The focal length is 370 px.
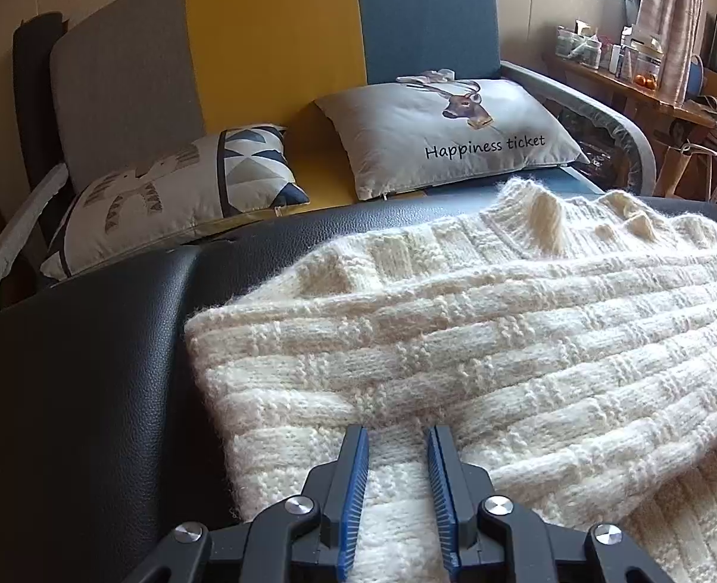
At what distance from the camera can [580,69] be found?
907 mm

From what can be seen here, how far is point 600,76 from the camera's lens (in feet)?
2.734

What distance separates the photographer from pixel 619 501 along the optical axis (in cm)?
8.5

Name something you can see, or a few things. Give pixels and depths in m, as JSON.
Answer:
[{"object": "cream knit sweater", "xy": [524, 351], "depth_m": 0.127}, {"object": "cluttered wooden shelf", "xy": [627, 87], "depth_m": 0.746}, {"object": "patterned pillow", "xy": [178, 190], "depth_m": 0.539}, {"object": "deer pillow", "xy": [464, 136], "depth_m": 0.638}]

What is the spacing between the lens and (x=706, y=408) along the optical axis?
0.098 metres

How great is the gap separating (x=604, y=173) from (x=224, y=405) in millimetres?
1313

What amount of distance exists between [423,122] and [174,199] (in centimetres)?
46.1

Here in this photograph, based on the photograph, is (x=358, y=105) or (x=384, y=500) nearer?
(x=384, y=500)

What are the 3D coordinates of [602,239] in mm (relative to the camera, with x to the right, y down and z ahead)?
(163, -41, 208)

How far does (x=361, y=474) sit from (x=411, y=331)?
0.061m

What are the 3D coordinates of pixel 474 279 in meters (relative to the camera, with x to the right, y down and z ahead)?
(0.050, -0.006, 0.153)

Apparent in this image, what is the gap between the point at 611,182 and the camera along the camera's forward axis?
97.5 centimetres

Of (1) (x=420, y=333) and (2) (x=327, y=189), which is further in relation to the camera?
(2) (x=327, y=189)

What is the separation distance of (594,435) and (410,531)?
0.232 feet

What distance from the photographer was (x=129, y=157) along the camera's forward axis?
27.79 inches

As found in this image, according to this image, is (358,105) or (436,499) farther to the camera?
(358,105)

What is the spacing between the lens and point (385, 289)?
0.514 ft

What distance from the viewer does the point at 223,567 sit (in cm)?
5.8
